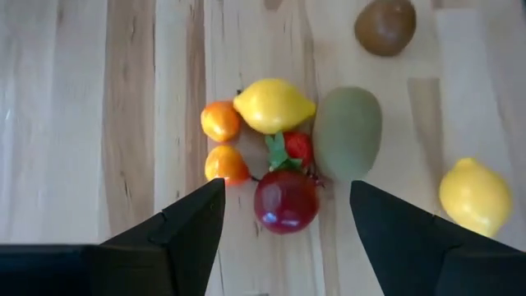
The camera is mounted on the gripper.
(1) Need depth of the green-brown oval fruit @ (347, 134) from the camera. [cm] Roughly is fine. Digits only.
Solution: 18
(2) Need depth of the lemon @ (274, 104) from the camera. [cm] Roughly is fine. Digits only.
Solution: 19
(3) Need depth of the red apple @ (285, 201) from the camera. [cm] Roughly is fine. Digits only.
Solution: 18
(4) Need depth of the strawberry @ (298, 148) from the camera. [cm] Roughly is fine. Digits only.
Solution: 20
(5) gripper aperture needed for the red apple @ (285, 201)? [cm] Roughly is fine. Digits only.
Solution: 4
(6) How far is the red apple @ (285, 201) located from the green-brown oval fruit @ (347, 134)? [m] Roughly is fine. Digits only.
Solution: 0.06
